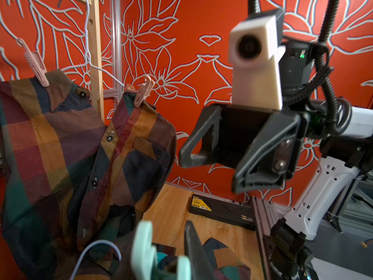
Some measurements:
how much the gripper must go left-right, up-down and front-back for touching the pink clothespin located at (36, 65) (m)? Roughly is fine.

0.24 meters to the left, then 0.07 meters up, then 0.25 meters forward

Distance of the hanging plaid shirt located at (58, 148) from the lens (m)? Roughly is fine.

0.30 meters

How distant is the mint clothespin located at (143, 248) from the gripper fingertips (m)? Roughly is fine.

0.03 meters

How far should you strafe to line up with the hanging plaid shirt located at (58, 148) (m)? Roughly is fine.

0.20 meters to the left

